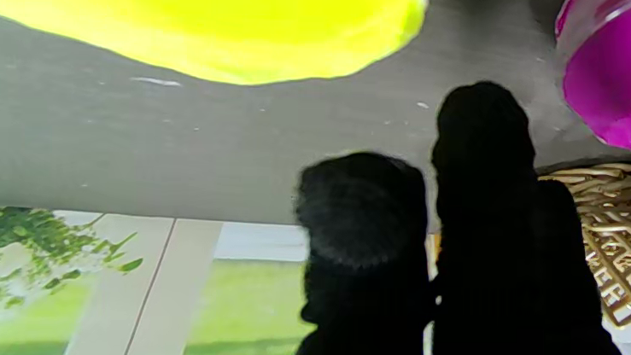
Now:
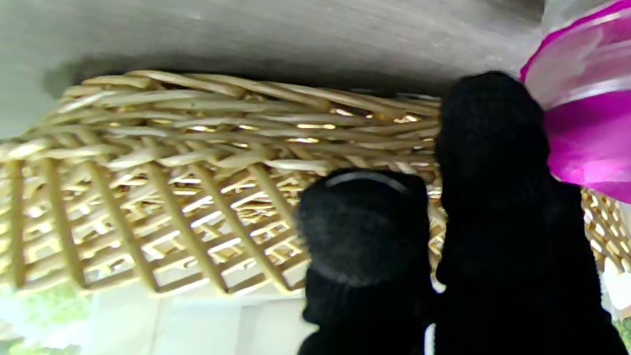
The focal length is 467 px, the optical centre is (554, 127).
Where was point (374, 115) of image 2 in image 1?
out of view
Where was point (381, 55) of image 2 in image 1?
out of view
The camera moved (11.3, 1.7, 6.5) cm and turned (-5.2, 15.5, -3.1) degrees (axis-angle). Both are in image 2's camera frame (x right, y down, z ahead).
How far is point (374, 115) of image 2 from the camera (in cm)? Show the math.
Match in image 1: out of view, so can't triangulate
Depth by eye: about 18.9 cm
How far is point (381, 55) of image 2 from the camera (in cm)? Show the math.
Match in image 1: out of view, so can't triangulate
Depth by eye: about 16.0 cm
